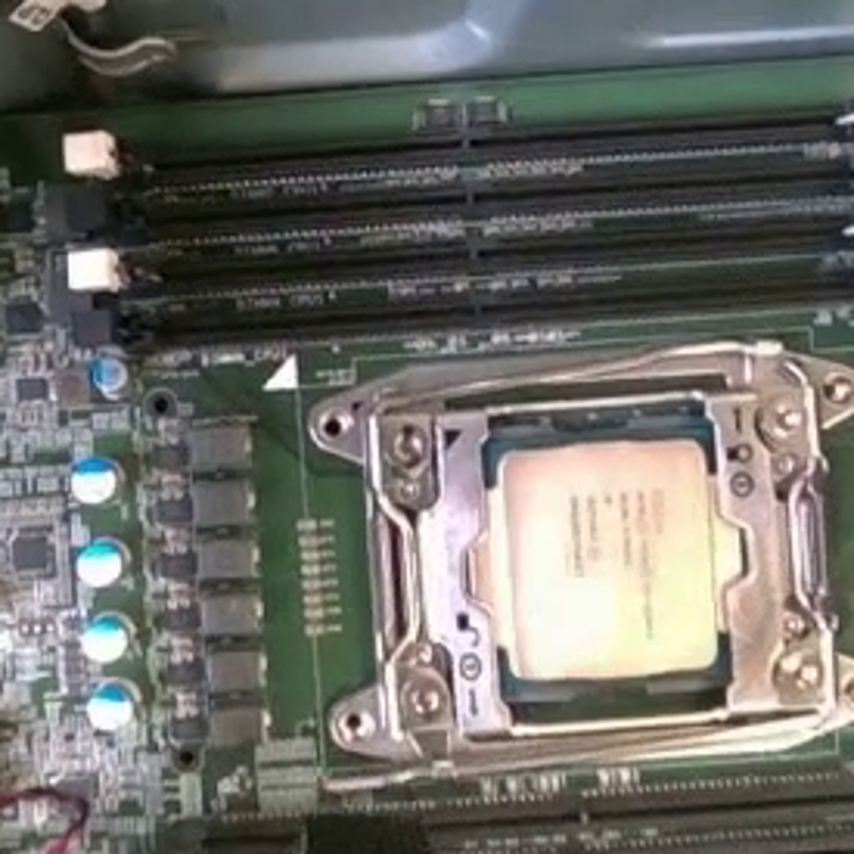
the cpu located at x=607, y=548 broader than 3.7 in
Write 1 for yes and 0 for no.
0
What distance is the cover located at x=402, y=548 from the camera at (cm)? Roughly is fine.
22 cm
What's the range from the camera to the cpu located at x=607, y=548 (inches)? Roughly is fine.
9 in
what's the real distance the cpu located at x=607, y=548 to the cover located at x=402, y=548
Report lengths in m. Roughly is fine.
0.04 m
